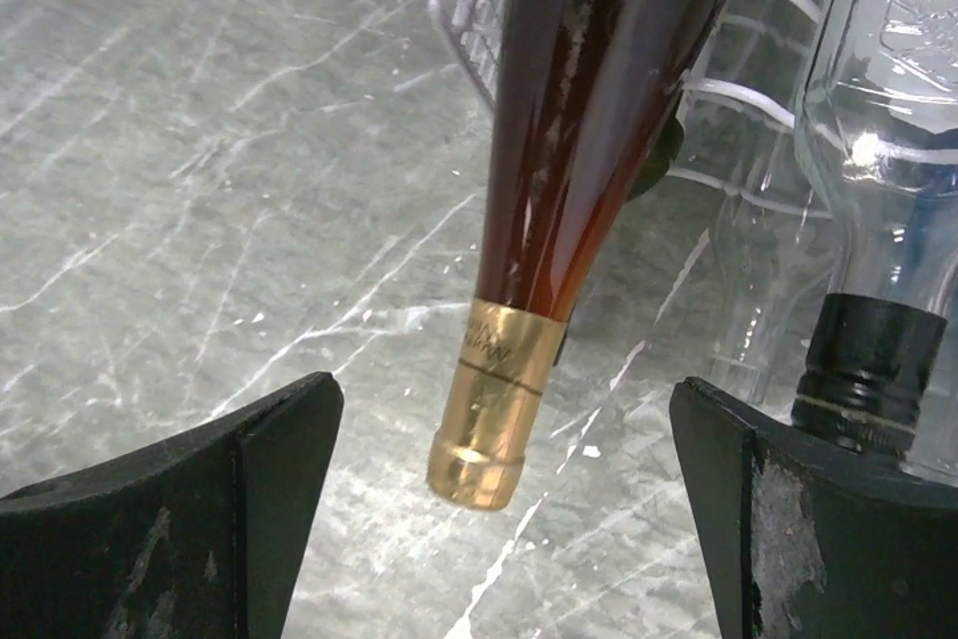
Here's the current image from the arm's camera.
Where's the labelled bottle @ (596, 53) relative to the claw, left or right?
=> right
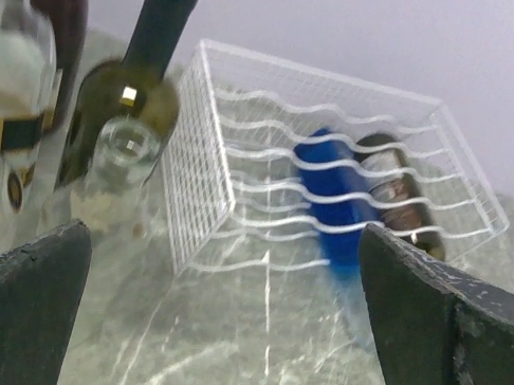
Where's the dark green wine bottle @ (126, 88) relative to the claw, left or right?
=> left
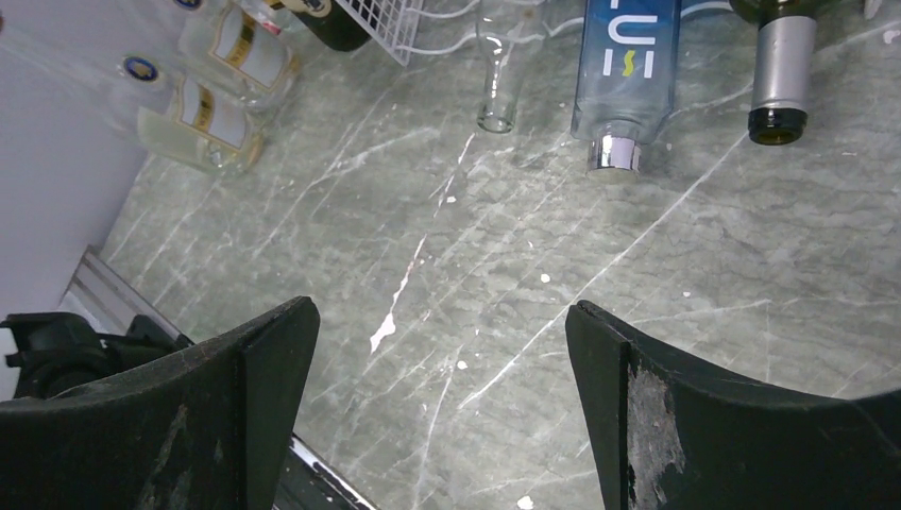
Where's the labelled bottle @ (630, 32) relative to the claw, left or right?
=> right
